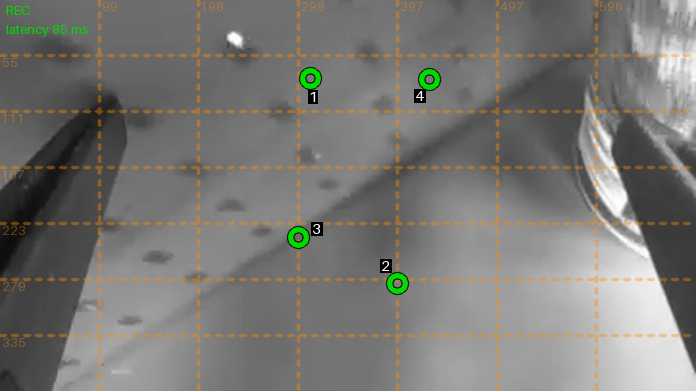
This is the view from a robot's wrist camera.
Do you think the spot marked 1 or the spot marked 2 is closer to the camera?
The spot marked 1.
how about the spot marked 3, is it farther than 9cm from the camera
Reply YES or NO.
YES.
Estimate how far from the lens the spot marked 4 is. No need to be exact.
~18cm.
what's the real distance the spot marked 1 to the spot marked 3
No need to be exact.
~7cm.
